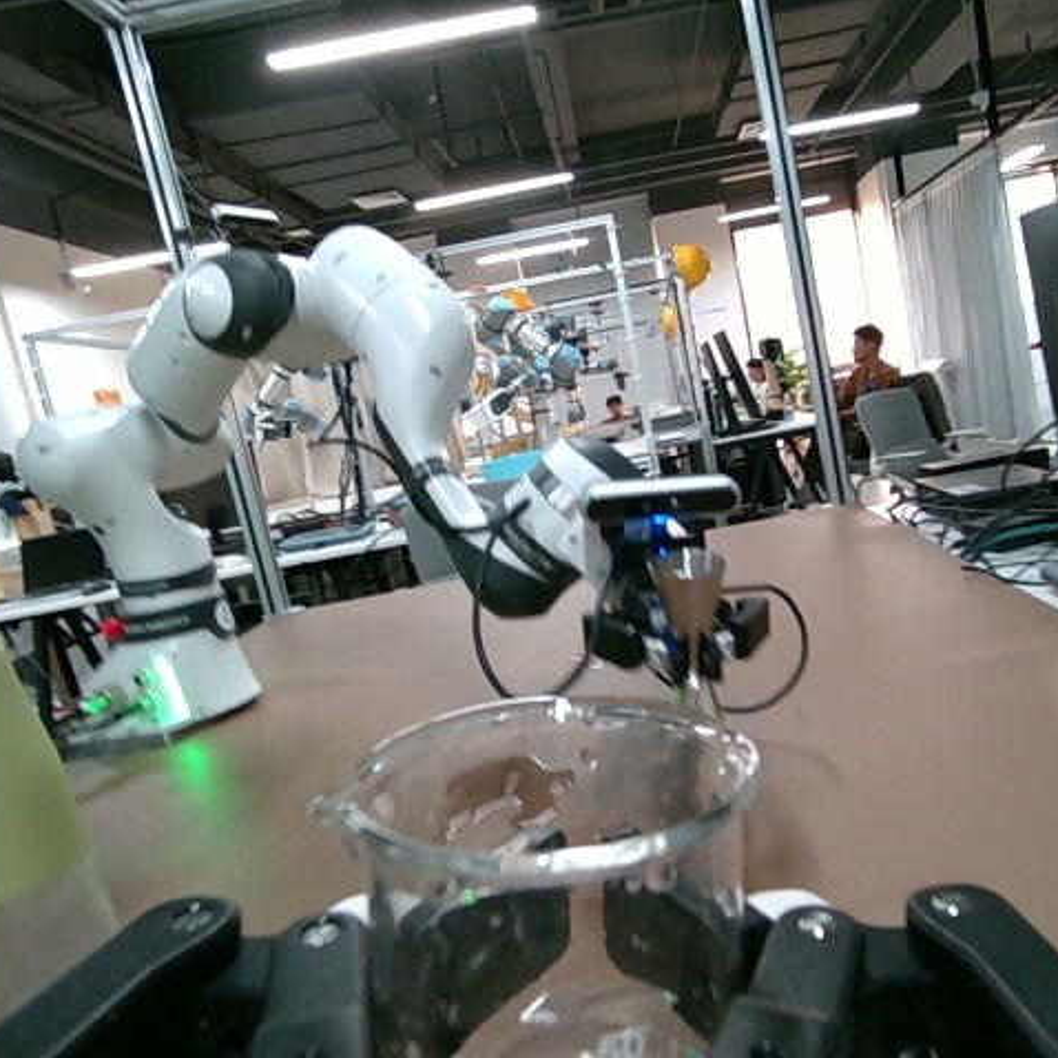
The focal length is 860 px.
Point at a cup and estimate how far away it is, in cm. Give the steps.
Location: (600, 857)
Endpoints: (370, 877), (740, 877)
Size in the image = 740 - 370 = 370 px
Real size ≈ 4.4 cm
Distance = focal length × real size / size in the image = 860 × 4.4 / 370 = 10.2 cm
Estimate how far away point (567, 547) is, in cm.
62.9
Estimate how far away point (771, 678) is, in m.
0.842
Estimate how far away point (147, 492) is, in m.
0.977
